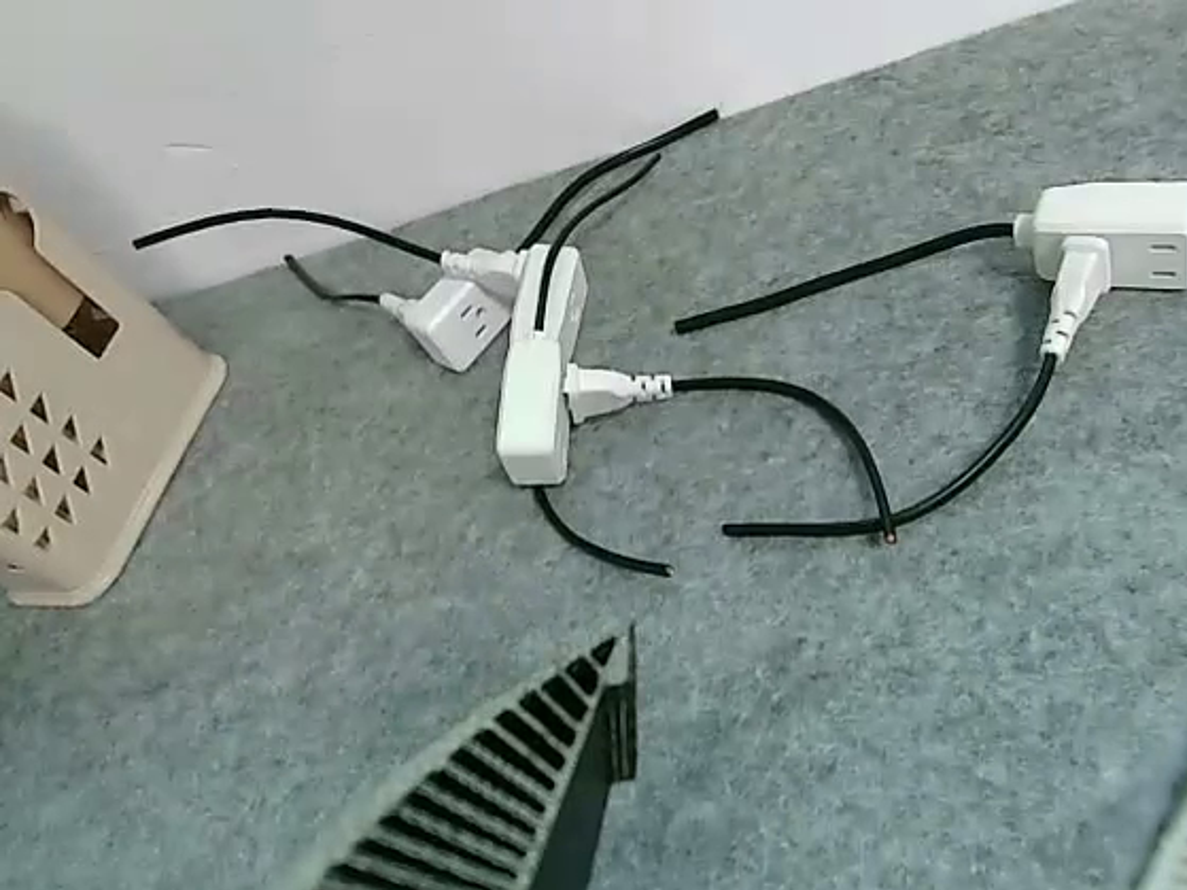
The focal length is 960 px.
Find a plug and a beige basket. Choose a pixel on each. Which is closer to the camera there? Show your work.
Plug: pixel (1149, 221), depth ≈ 28.5 cm
Beige basket: pixel (107, 402), depth ≈ 42.7 cm
Comparison: 28.5 < 42.7
Closer to the camera: plug
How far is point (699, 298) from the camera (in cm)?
38.3
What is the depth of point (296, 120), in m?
0.457
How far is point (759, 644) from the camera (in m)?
0.286
